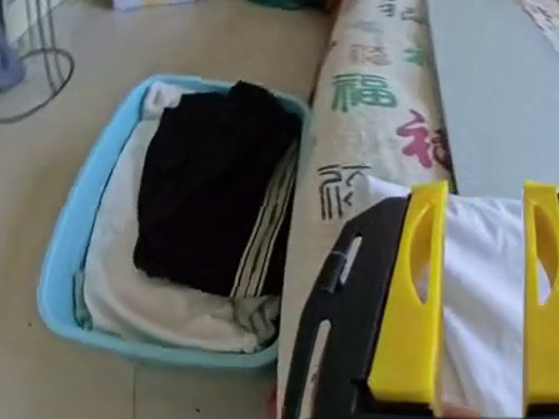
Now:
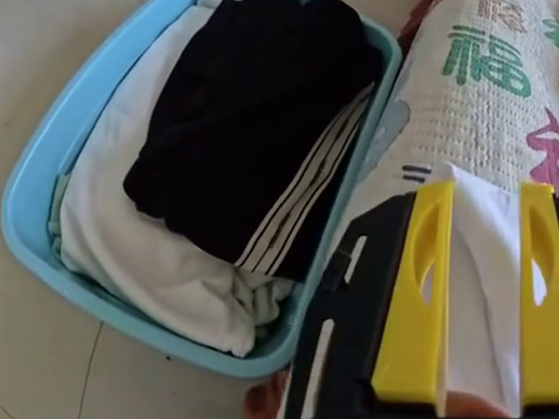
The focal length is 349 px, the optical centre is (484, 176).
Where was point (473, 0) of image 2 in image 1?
[345, 54]
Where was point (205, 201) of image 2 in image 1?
[197, 255]
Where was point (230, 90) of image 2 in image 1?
[192, 172]
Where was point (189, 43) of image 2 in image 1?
[148, 150]
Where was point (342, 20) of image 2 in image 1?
[259, 99]
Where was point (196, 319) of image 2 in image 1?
[212, 338]
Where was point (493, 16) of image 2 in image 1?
[362, 61]
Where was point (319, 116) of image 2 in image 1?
[262, 174]
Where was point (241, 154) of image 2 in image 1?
[214, 213]
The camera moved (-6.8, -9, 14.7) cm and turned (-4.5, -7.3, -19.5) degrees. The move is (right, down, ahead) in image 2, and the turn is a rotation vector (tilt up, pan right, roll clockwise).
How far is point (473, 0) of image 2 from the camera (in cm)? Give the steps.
Same point in image 1: (345, 54)
Lens distortion: too large to triangulate
Depth ~ 45.8 cm
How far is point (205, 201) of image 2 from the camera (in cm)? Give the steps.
Same point in image 1: (197, 255)
Lens distortion: too large to triangulate
Depth ~ 33.4 cm
